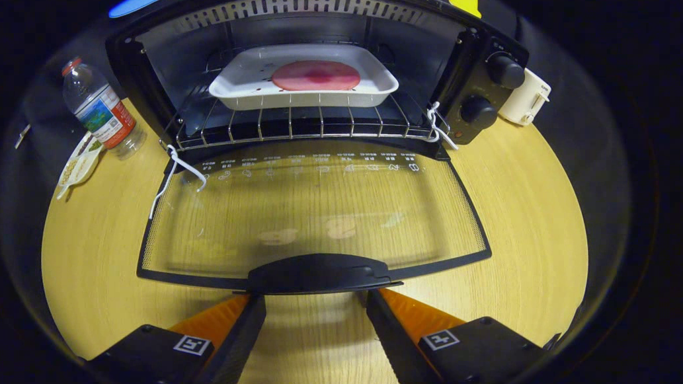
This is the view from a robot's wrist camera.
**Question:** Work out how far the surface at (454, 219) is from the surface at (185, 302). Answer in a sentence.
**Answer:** It comes to 250 mm.

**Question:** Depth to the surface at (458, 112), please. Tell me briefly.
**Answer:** Depth: 184 mm.

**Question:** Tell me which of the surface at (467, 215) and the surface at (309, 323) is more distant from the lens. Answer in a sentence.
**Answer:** The surface at (467, 215) is more distant.

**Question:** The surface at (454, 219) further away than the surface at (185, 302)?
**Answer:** Yep.

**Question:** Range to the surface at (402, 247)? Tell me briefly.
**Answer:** About 161 mm from the camera.

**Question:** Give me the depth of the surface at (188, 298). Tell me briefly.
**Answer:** 111 mm, roughly.

